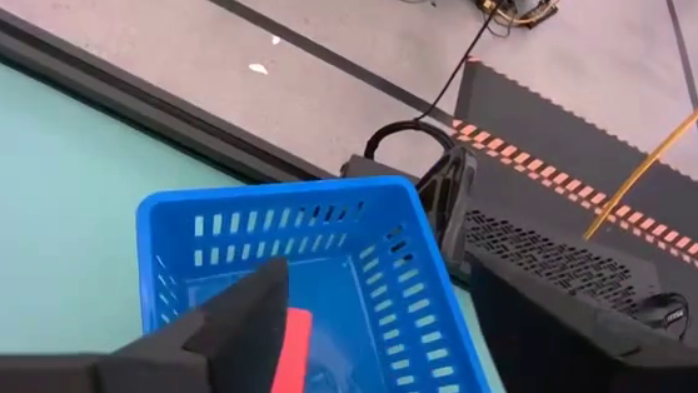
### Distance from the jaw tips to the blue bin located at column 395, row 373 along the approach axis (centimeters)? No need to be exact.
5 cm in the pointing direction.

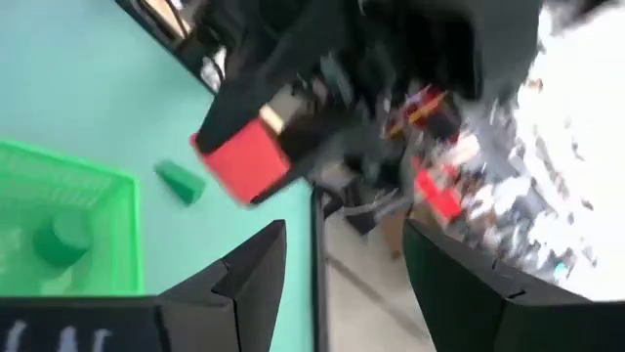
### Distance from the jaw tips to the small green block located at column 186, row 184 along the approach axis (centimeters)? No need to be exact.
25 cm in the pointing direction.

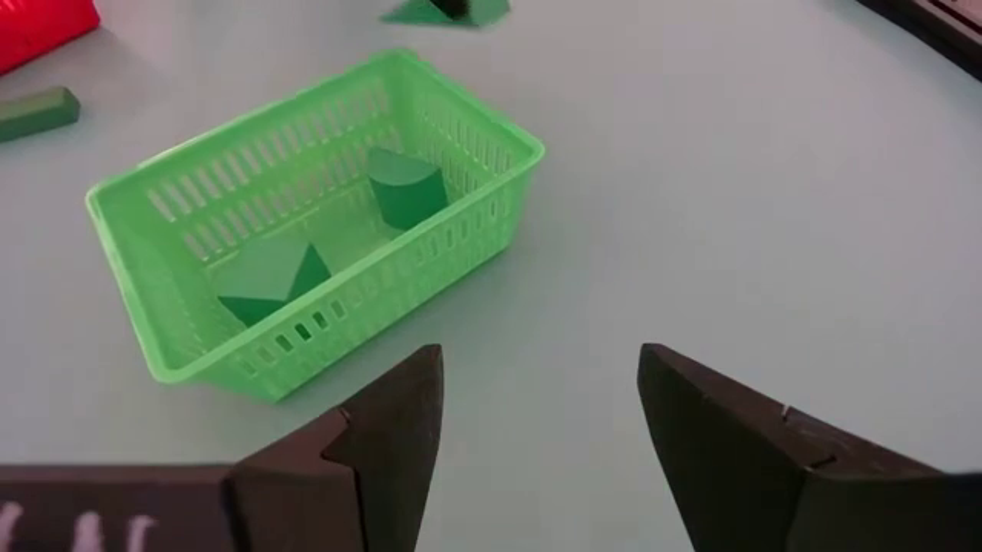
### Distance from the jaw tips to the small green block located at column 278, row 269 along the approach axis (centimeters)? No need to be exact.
9 cm in the pointing direction.

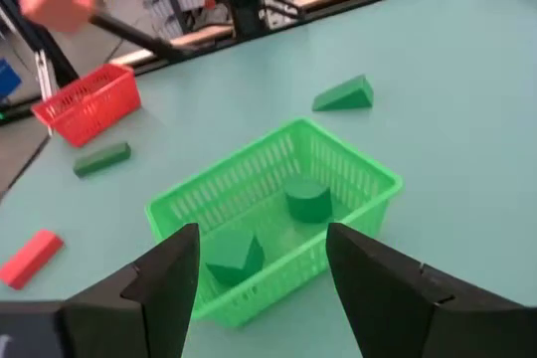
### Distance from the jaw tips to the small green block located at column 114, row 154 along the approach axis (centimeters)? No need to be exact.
30 cm in the pointing direction.

